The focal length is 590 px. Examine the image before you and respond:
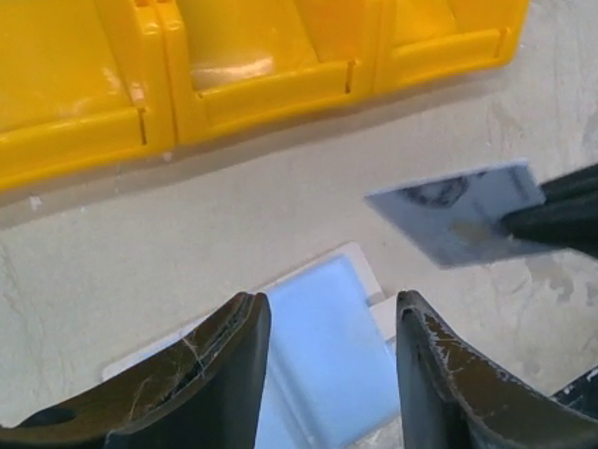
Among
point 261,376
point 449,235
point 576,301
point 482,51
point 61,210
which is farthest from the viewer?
point 576,301

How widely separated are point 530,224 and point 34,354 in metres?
0.240

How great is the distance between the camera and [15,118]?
0.317 metres

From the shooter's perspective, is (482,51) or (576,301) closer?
(482,51)

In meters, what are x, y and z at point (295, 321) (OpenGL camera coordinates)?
(-0.001, -0.054, -0.331)

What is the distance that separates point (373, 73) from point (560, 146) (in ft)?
0.603

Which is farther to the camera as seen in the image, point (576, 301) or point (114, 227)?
point (576, 301)

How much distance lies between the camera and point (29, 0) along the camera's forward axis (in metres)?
0.331

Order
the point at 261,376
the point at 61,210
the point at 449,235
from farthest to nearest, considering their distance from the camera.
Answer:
1. the point at 61,210
2. the point at 449,235
3. the point at 261,376

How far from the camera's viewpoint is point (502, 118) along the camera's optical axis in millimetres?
421

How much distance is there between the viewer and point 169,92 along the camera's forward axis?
28.9cm

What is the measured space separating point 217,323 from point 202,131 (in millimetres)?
209

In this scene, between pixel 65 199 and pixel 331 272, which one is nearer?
pixel 65 199

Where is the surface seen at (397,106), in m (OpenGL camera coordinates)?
(0.067, 0.080, -0.394)

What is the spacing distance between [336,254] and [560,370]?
18.1 cm

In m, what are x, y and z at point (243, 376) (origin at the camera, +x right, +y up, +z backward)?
(-0.010, -0.028, -0.113)

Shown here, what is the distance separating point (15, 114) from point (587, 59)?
1.374 ft

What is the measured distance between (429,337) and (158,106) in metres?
0.222

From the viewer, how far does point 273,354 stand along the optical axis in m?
0.326

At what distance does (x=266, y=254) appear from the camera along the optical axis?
345 millimetres

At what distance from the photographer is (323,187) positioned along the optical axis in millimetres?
365

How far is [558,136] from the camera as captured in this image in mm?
435

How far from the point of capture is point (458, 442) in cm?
6.2
